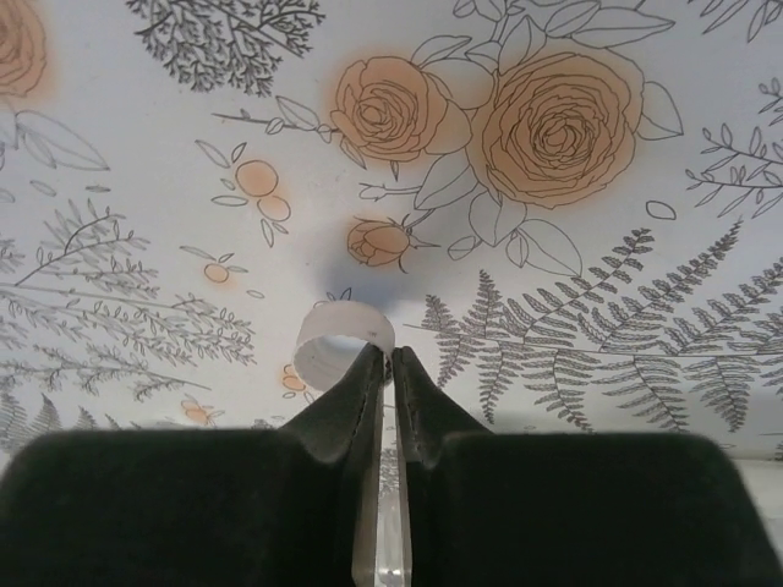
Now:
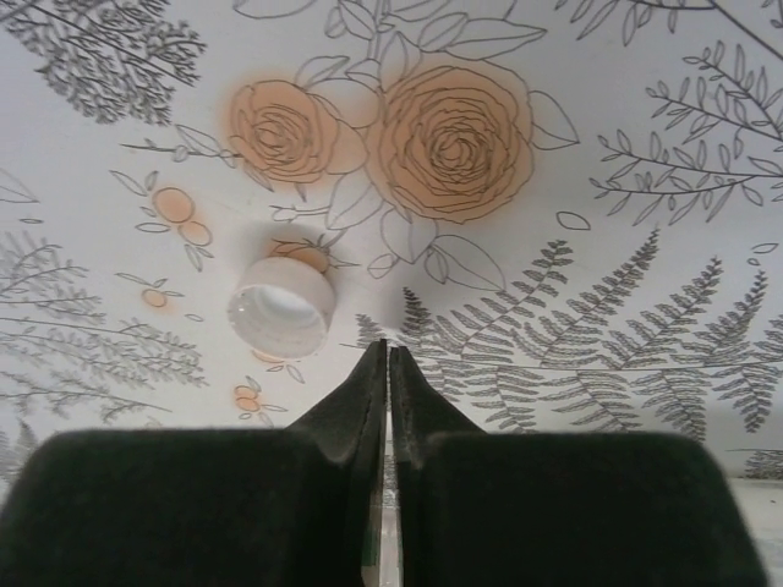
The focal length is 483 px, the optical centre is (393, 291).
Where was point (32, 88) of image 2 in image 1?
[128, 51]
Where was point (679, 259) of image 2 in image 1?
[755, 251]
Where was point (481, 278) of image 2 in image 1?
[559, 263]
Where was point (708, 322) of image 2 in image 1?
[770, 311]
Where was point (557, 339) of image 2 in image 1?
[621, 324]
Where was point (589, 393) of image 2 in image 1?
[641, 377]
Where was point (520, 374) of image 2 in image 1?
[578, 358]
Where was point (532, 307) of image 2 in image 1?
[604, 293]
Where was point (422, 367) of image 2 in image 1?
[483, 350]
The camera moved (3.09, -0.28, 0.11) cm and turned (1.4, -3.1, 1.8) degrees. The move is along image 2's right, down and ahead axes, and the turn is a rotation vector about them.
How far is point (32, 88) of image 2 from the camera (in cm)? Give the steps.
Same point in image 1: (128, 51)
Lens distortion: small
Without the rotation = (128, 51) rotated by (-1.4, 3.1, -1.8) degrees = (157, 80)
Disparity in x = 157 - 32 = 125 px
Pixels from centre = 157 - 393 = -236 px
Depth = (focal length * move right - pixels from centre * move ahead) / disparity = (483 * 3.09 - (-236) * 0.11) / 125 = (1492.47 - (-25.96)) / 125 = 1518.43 / 125 = 12.1 cm
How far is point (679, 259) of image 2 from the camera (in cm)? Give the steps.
Same point in image 1: (755, 251)
Lens distortion: small
Without the rotation = (755, 251) rotated by (-1.4, 3.1, -1.8) degrees = (795, 249)
Disparity in x = 795 - 679 = 116 px
Pixels from centre = 795 - 393 = 402 px
Depth = (focal length * move right - pixels from centre * move ahead) / disparity = (483 * 3.09 - 402 * 0.11) / 116 = (1492.47 - 44.22) / 116 = 1448.25 / 116 = 12.5 cm
